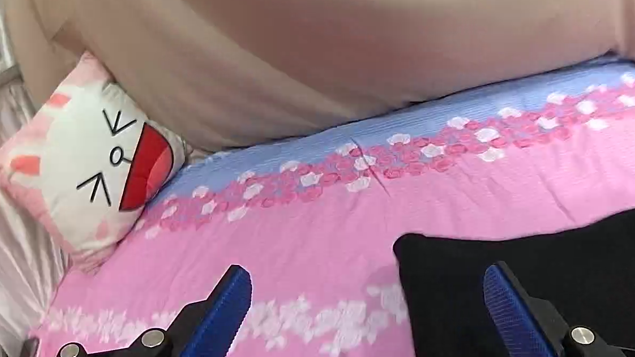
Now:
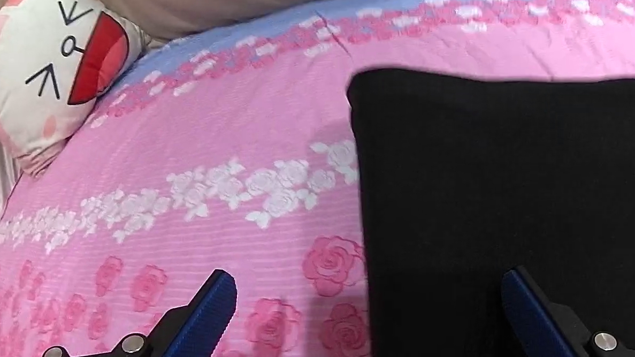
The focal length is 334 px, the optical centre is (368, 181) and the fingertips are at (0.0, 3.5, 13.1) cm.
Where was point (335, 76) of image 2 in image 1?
[377, 217]
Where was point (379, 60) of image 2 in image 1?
[414, 203]
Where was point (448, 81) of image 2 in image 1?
[472, 244]
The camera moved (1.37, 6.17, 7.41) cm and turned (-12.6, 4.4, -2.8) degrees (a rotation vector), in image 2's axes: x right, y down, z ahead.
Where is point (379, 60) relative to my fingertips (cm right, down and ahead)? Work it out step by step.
Same point in image 1: (414, 203)
Lens distortion: small
With the camera's turn undone = (414, 203) rotated by (12.6, -4.4, 2.8) degrees = (389, 131)
Parallax in y = 131 - 60 = 71 px
Pixels from centre = 131 - 181 = -50 px
Depth = (focal length * move down - pixels from centre * move ahead) / parallax = (334 * 6.17 - (-50) * 7.41) / 71 = (2060.78 - (-370.5)) / 71 = 2431.28 / 71 = 34.2 cm
Right of the camera ≈ 1.1 cm
Down from the camera ≈ -12.9 cm
Offset = (right, down, depth) - fingertips = (1.1, -12.9, 34.2) - (0.0, 3.5, 13.1) = (1.1, -16.4, 21.1) cm
Would the fingertips close on that exact spot? no
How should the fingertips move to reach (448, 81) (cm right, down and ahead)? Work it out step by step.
Same point in image 1: (472, 244)
Lens distortion: too large to triangulate
Depth ≈ 21.5 cm
Right of the camera ≈ 5.4 cm
Down from the camera ≈ -6.8 cm
Offset = (right, down, depth) - fingertips = (5.4, -6.8, 21.5) - (0.0, 3.5, 13.1) = (5.4, -10.3, 8.4) cm
Would the fingertips close on that exact spot? no
